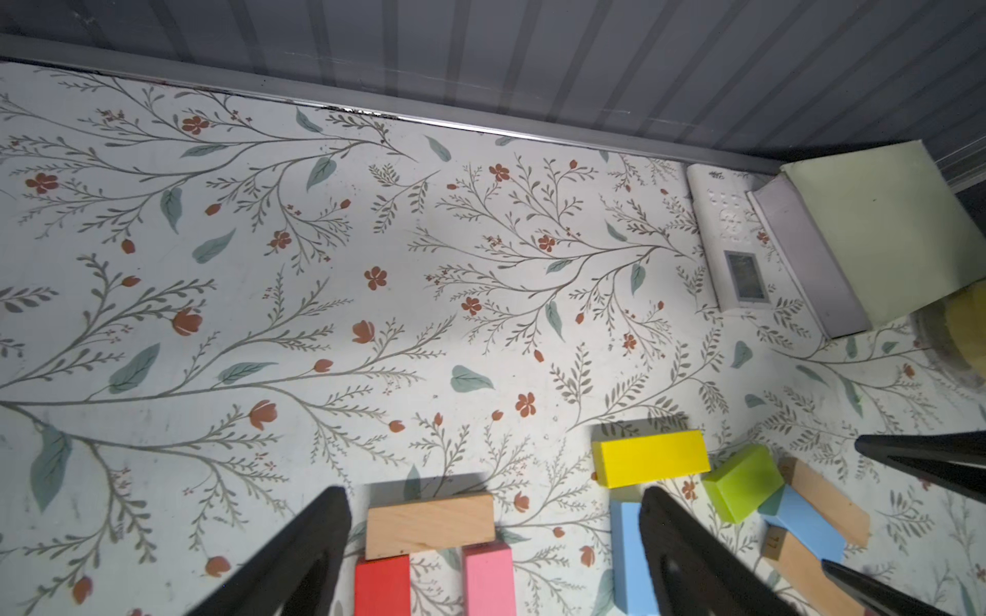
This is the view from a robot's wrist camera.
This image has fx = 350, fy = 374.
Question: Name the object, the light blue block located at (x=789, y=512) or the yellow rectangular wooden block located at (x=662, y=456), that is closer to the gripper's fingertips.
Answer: The yellow rectangular wooden block.

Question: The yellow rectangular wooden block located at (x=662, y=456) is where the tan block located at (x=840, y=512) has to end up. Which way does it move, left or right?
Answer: Left.

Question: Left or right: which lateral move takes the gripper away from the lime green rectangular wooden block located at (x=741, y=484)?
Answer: Left.

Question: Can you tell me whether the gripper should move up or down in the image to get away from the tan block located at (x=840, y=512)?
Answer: Up.

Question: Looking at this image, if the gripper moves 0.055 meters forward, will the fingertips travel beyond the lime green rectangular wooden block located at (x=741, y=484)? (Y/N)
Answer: N.

